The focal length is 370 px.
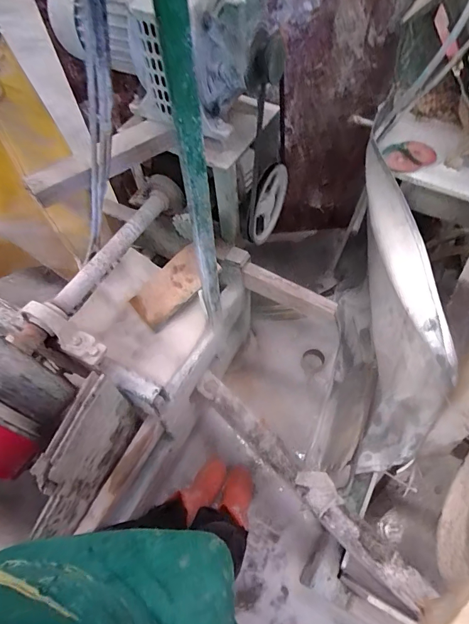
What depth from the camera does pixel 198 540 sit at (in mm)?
649

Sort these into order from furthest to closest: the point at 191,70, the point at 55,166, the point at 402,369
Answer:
the point at 402,369 → the point at 55,166 → the point at 191,70

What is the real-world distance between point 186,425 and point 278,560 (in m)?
0.483

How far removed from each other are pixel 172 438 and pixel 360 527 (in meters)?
0.525

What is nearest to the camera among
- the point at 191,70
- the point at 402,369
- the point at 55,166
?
the point at 191,70

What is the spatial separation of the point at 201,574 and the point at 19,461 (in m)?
0.361

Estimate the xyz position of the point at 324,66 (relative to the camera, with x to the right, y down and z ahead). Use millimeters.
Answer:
(263, -698, 1111)

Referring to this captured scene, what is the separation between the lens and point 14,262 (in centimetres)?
127.9

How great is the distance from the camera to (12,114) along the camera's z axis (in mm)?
725

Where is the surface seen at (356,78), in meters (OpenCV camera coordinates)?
(0.365, -0.686, 1.141)

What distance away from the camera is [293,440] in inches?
48.67

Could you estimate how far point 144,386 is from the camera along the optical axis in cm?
82.5

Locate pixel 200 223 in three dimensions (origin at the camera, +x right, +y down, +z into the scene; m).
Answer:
(-0.060, -0.158, 0.701)

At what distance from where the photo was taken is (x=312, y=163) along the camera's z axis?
4.662 ft

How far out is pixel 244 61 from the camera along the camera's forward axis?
752 mm

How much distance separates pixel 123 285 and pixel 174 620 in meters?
0.792

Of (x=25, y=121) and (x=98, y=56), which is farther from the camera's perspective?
(x=25, y=121)

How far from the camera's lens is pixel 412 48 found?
86.2 centimetres

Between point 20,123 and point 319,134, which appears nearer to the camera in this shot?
point 20,123

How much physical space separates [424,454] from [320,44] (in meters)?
1.079

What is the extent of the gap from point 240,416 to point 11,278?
4.076 ft

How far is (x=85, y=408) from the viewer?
0.692 meters

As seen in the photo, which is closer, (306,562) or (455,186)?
(455,186)
